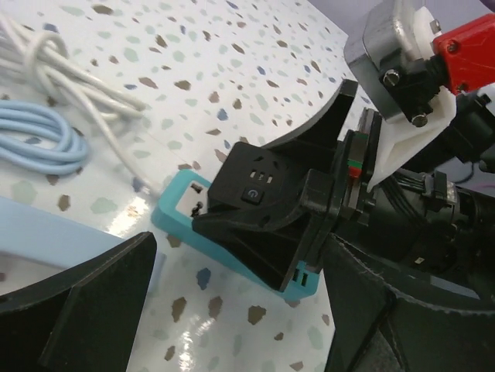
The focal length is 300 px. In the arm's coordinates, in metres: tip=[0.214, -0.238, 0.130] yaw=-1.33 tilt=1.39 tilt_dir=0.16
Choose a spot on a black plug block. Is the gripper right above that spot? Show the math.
Black plug block: pixel (253, 177)
Spot straight below the gripper: (180, 289)
Gap right in the picture ≈ 0.024 m
Gap up in the picture ≈ 0.058 m
Picture right, in the arm's axes = (cos(yaw), sin(yaw)) = (cos(-1.33), sin(-1.33)) = (0.238, -0.971)
Picture up, in the arm's axes = (-sin(yaw), cos(yaw)) = (0.971, 0.238)
Move = gap right × picture right + gap up × picture up = 0.024 × (0.238, -0.971) + 0.058 × (0.971, 0.238) = (0.062, -0.009) m
Target = tip + move = (0.214, -0.238) + (0.062, -0.009) = (0.276, -0.247) m
Distance to move = √(0.062² + (-0.009)²) = 0.063 m
Lined up (within 0.02 m)? 0.063 ≥ 0.02, so no
